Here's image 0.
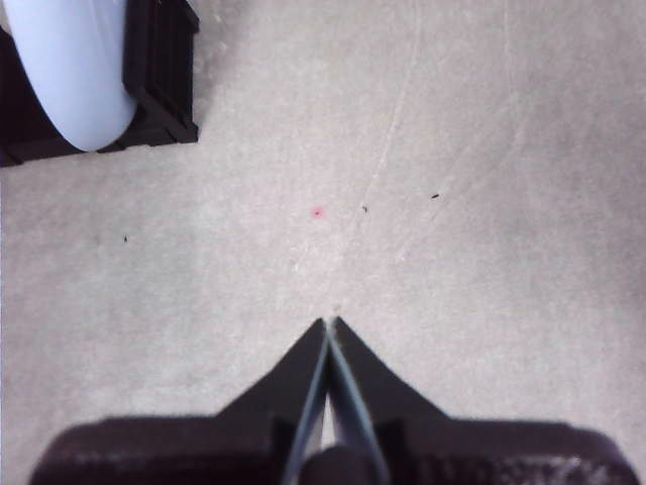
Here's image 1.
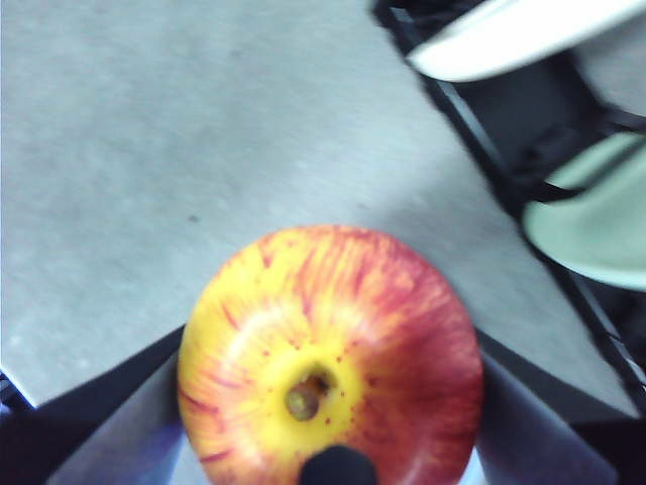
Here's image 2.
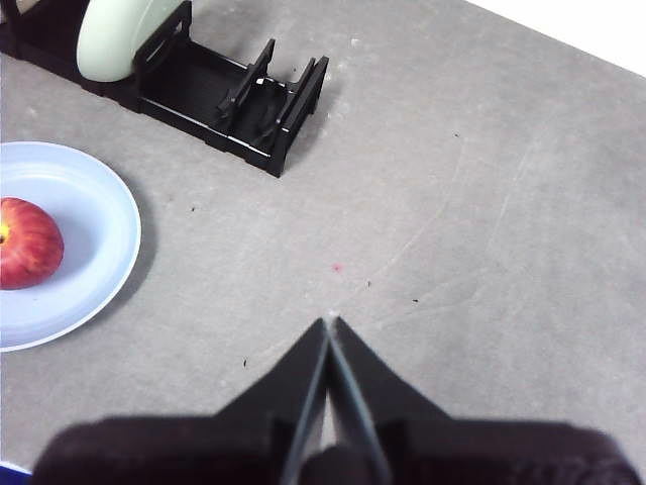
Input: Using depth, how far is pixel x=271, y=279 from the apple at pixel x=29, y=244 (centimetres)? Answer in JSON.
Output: {"result_cm": 20.5}
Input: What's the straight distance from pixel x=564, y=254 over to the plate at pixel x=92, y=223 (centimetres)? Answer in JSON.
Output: {"result_cm": 52.8}
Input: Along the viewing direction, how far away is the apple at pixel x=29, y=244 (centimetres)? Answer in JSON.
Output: {"result_cm": 35.6}
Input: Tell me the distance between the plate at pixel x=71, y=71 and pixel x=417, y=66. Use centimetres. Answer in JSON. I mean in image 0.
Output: {"result_cm": 24.7}
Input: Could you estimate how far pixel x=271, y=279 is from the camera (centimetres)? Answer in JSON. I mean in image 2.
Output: {"result_cm": 45.8}
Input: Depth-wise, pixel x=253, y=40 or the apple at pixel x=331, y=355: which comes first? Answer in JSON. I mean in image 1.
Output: {"result": "apple at pixel x=331, y=355"}
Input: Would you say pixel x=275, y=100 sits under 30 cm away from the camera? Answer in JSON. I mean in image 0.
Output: {"result": false}
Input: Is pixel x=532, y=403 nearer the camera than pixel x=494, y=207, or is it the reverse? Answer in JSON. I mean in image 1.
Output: {"result": "pixel x=532, y=403"}
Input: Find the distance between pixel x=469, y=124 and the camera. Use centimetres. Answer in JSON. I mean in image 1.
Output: {"result_cm": 33.9}
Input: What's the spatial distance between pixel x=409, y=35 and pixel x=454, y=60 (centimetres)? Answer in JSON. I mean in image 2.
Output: {"result_cm": 7.6}
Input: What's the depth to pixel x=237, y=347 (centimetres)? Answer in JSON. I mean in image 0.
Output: {"result_cm": 34.4}
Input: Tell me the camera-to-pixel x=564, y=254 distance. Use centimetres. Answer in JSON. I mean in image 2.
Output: {"result_cm": 55.8}
